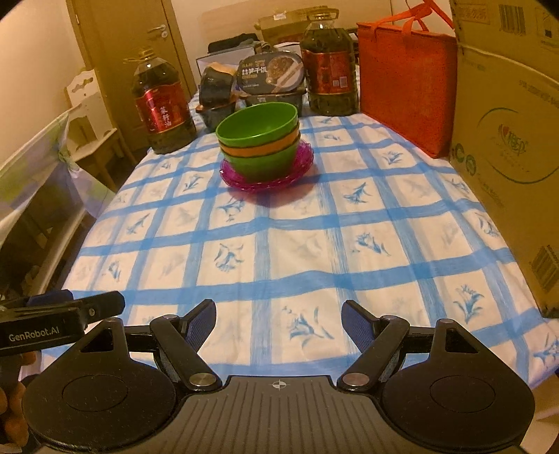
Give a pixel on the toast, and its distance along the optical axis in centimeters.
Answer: I can't see the toast here.
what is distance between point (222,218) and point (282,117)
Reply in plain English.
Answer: Taking depth into account, point (222,218) and point (282,117) are 22.5 centimeters apart.
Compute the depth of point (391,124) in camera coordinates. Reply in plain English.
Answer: Point (391,124) has a depth from the camera of 59.1 centimeters.
